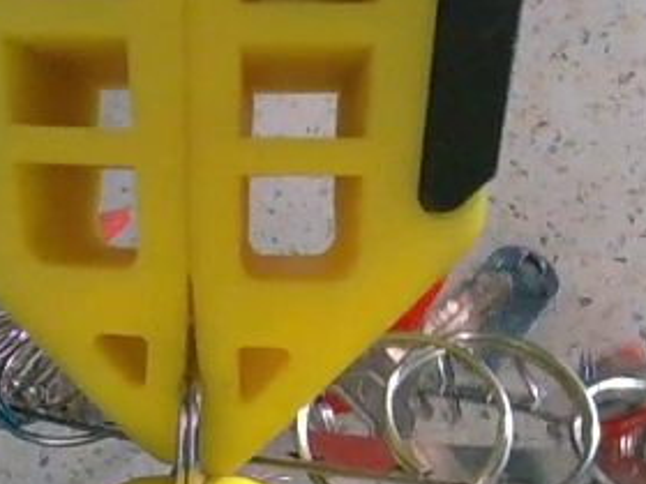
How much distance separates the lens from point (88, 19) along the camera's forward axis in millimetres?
68

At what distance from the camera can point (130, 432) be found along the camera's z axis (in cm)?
8.5

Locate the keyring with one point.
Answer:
(185, 459)

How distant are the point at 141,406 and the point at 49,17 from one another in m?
0.037

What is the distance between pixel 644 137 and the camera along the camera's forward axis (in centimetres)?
28.5

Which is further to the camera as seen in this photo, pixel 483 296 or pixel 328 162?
pixel 483 296

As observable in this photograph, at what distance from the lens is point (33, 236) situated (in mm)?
78

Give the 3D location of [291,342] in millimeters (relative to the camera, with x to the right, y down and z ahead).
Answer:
(-3, 9, 81)

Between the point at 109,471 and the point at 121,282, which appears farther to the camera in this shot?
the point at 109,471

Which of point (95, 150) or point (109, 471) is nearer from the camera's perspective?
point (95, 150)

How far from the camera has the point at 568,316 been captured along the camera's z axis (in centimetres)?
28.4

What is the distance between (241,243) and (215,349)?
1.0 cm

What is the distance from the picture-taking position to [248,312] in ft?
0.261

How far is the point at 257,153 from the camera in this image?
0.074m

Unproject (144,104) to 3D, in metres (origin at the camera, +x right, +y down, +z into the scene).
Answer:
(-0.015, -0.011, 0.071)

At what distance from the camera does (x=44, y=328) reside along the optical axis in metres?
0.080

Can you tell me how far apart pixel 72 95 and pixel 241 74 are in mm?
20
